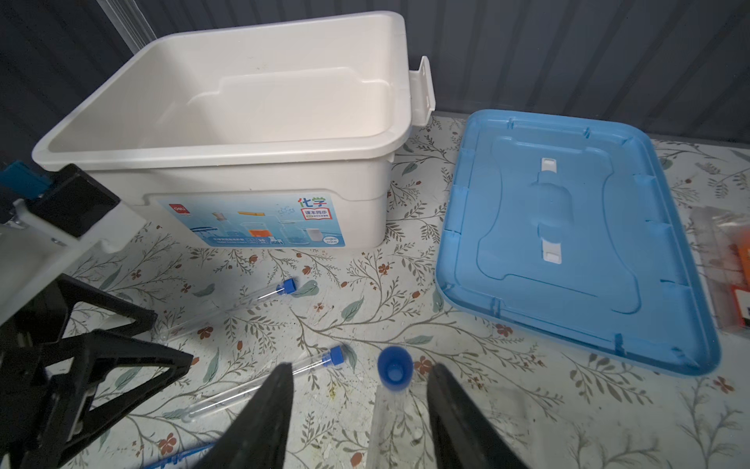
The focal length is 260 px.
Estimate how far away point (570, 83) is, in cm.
40.9
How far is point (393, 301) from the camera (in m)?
0.296
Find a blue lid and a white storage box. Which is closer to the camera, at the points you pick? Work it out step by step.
Blue lid: at (566, 258), depth ≈ 29.5 cm
White storage box: at (243, 132), depth ≈ 42.7 cm
Comparison: 29.5 < 42.7
Closer: blue lid
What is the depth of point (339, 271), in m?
0.325
